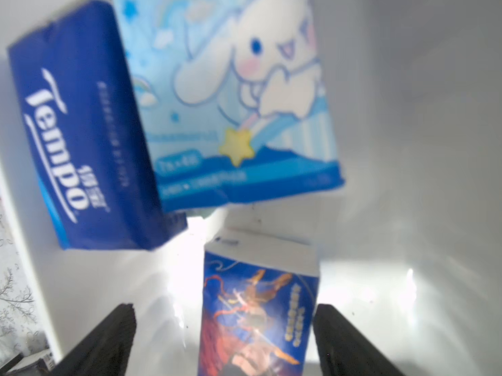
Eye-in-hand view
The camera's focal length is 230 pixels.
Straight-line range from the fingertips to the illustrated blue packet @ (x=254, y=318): 1.2 centimeters.
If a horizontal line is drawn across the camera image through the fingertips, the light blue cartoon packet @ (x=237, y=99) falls above it.
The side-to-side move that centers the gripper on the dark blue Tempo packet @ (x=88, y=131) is 4.2 centimeters to the left.
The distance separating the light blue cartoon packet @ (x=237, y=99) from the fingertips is 8.1 centimeters.
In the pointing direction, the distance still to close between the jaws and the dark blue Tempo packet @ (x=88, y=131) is 0.7 centimeters.
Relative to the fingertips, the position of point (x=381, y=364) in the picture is lower.
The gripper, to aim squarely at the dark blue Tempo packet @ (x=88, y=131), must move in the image up.
